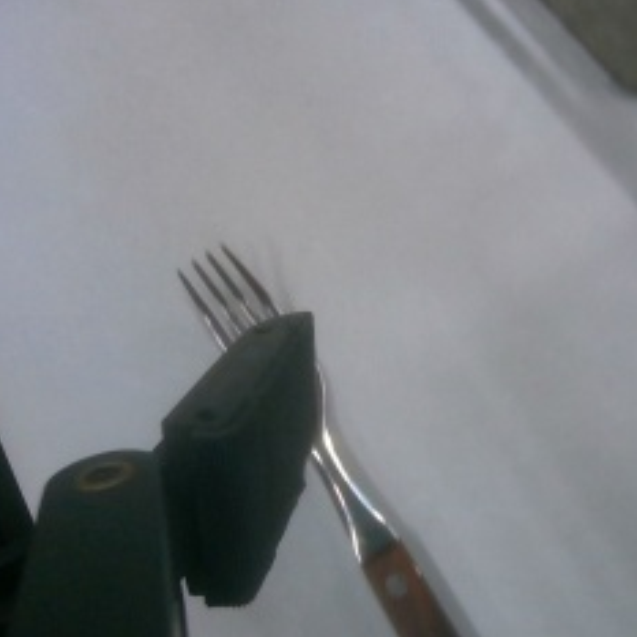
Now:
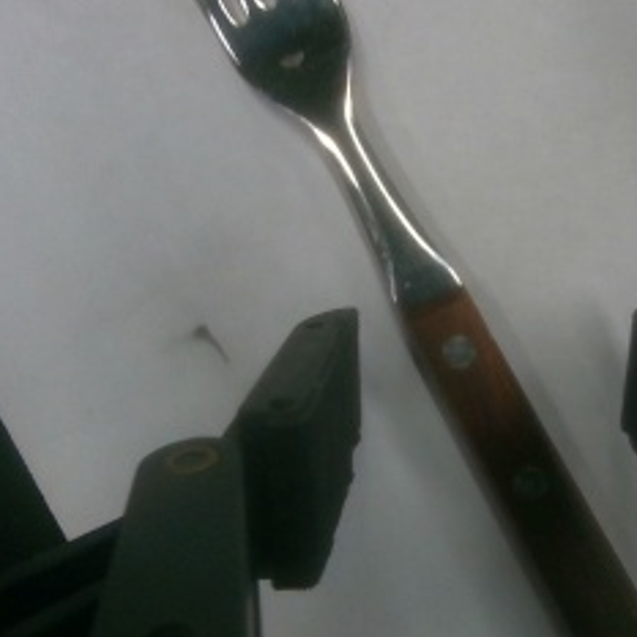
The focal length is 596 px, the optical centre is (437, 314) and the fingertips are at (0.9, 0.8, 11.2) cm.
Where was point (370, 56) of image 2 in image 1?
[336, 393]
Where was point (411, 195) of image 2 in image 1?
[363, 476]
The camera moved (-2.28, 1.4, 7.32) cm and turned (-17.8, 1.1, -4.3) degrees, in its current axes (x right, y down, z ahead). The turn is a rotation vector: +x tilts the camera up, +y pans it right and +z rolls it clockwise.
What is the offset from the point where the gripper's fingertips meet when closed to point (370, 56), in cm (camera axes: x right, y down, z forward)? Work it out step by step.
Same point in image 1: (336, 393)
Lens distortion: small
With the camera's turn undone = (336, 393) rotated by (17.8, -1.1, 4.3) degrees = (324, 198)
Shift in y = 198 - 56 = 142 px
Pixels from centre = 198 - 314 = -116 px
Depth = (focal length * move down - pixels from centre * move ahead) / shift = (596 * 1.4 - (-116) * 7.32) / 142 = (834.4 - (-849.12)) / 142 = 1683.52 / 142 = 11.9 cm
Right of the camera = (x - centre x) * depth / focal length = (370 - 437) * 11.9 / 596 = -1.3 cm
Down from the camera = (y - centre y) * depth / focal length = (56 - 314) * 11.9 / 596 = -5.2 cm
From the fingertips = (right, down, depth) - fingertips = (-1.3, -5.2, 11.9) - (0.9, 0.8, 11.2) = (-2.2, -6.0, 0.7) cm
Between the fingers? no
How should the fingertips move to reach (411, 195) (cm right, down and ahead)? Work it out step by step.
Same point in image 1: (363, 476)
Lens distortion: small
With the camera's turn undone = (363, 476) rotated by (17.8, -1.1, 4.3) degrees = (349, 281)
Shift in y = 281 - 195 = 86 px
Pixels from centre = 281 - 314 = -33 px
Depth = (focal length * move down - pixels from centre * move ahead) / shift = (596 * 1.4 - (-33) * 7.32) / 86 = (834.4 - (-241.56)) / 86 = 1075.96 / 86 = 12.5 cm
Right of the camera = (x - centre x) * depth / focal length = (411 - 437) * 12.5 / 596 = -0.5 cm
Down from the camera = (y - centre y) * depth / focal length = (195 - 314) * 12.5 / 596 = -2.5 cm
From the fingertips = (right, down, depth) - fingertips = (-0.5, -2.5, 12.5) - (0.9, 0.8, 11.2) = (-1.4, -3.3, 1.3) cm
Between the fingers? no
